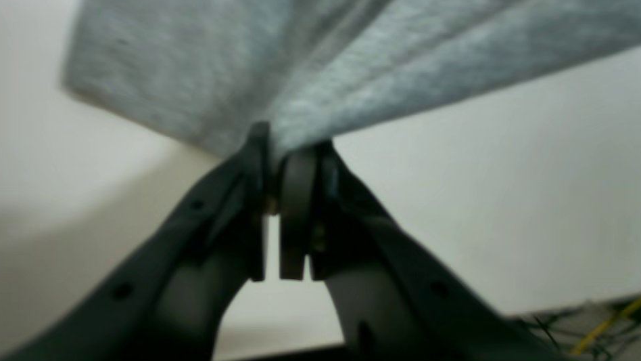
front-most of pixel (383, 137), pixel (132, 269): pixel (132, 269)
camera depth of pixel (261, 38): 0.166 metres
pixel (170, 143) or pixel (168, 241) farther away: pixel (170, 143)
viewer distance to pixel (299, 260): 0.098 metres
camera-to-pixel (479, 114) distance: 0.168 metres
